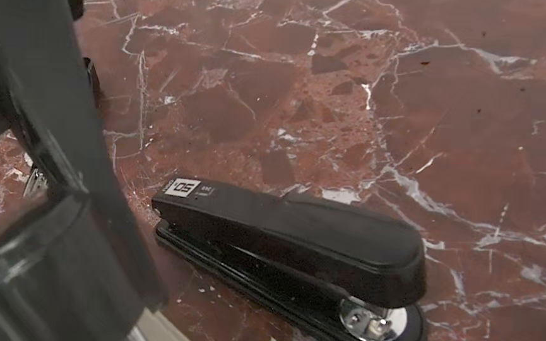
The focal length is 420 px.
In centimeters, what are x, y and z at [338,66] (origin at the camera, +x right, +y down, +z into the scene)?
(4.4, -7.2, 37.2)

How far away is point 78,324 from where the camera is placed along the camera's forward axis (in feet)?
0.211

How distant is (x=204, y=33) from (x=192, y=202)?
0.820 ft

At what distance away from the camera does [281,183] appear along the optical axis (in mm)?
294

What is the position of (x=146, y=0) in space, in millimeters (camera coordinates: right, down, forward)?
(-149, -182, 508)

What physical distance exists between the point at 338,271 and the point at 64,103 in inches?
5.28

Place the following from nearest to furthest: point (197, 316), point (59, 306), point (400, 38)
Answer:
point (59, 306), point (197, 316), point (400, 38)

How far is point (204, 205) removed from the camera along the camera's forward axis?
22.9cm

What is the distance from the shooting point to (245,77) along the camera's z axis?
37.9 cm

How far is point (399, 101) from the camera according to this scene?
335 millimetres

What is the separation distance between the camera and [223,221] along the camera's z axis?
0.714ft

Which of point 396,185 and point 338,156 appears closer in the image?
point 396,185

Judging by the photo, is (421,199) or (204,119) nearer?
(421,199)

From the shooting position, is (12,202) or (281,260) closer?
(281,260)

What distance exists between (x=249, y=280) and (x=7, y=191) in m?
0.225

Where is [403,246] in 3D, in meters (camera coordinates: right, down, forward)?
(0.047, 0.029, 0.181)

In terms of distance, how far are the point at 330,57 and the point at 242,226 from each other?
20.7 cm

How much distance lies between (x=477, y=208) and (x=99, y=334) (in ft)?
0.799

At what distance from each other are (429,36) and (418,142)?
107mm

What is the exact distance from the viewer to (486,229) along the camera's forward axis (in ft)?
0.854

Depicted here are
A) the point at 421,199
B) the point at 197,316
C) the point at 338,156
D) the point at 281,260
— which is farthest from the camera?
the point at 338,156

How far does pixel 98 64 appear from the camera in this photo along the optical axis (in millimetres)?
433

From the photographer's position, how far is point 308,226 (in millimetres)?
197
